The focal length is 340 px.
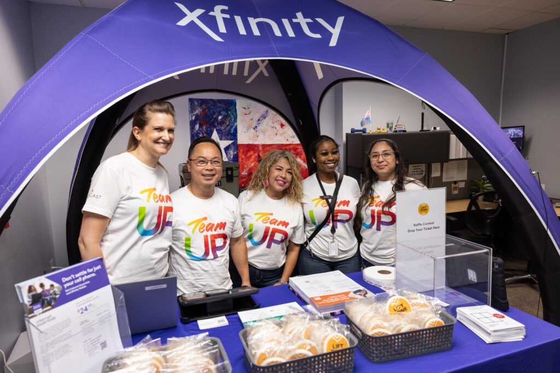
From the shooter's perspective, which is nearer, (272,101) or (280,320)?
(280,320)

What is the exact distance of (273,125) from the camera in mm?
3992

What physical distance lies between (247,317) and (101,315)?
53 centimetres

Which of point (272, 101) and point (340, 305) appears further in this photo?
point (272, 101)

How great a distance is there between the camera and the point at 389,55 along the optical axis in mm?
1705

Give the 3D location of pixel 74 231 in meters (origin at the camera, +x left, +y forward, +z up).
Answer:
(1.59, 2.60, -0.35)

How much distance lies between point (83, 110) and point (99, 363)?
829 mm

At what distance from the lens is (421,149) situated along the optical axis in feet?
13.0

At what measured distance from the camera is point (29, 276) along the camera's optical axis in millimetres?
2475

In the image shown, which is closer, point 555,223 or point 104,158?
point 555,223

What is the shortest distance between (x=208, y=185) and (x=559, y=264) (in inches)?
74.1

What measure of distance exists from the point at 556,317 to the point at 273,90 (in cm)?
262

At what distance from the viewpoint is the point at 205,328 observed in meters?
1.25

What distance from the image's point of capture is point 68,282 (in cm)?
90

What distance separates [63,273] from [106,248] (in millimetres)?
611

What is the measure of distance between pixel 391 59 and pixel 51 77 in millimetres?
1491

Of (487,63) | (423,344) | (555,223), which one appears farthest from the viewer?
(487,63)

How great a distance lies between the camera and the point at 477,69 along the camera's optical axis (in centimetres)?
468

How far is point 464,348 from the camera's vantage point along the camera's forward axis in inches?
43.5

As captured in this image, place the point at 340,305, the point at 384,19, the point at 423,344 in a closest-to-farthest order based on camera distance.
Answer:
1. the point at 423,344
2. the point at 340,305
3. the point at 384,19

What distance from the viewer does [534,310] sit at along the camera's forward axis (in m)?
2.92

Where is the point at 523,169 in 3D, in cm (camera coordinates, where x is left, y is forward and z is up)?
(-129, 178, 9)

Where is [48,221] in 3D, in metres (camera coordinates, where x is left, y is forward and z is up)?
(2.22, 3.23, -0.34)
